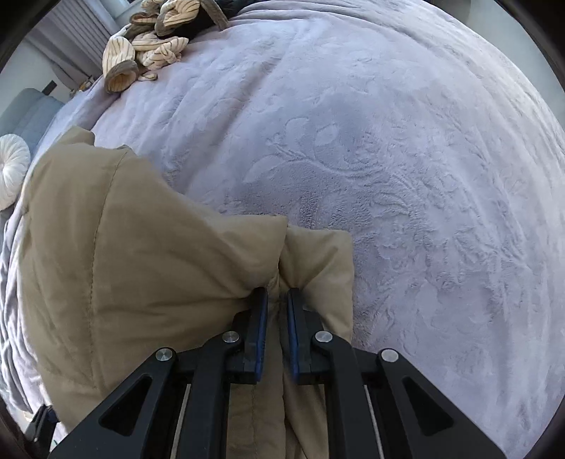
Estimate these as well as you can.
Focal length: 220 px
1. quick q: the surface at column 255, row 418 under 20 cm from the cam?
Yes.
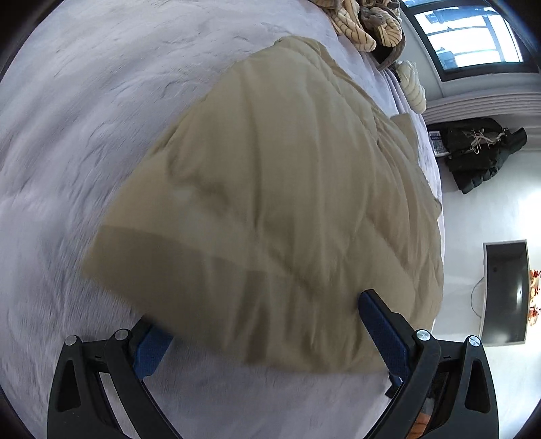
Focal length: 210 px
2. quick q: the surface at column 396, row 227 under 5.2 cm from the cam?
No.
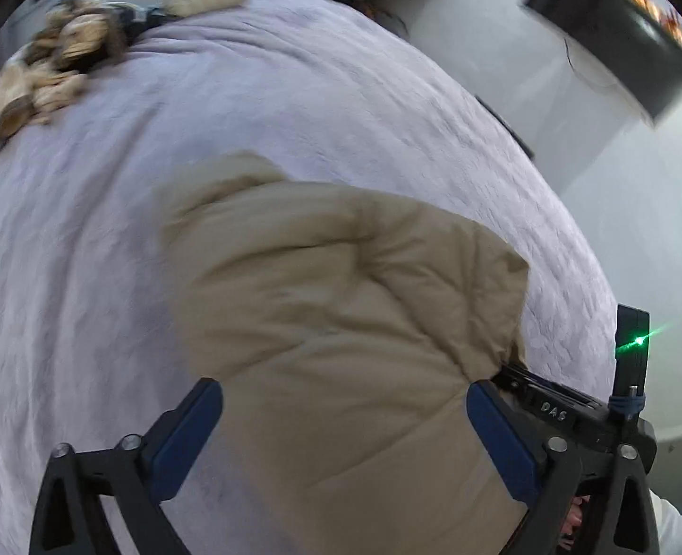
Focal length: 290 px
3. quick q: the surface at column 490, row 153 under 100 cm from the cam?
Yes.
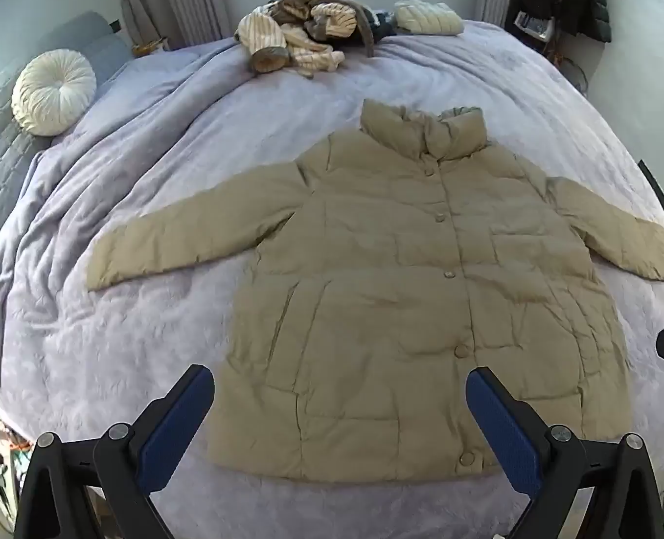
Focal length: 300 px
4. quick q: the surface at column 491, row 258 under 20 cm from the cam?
No.
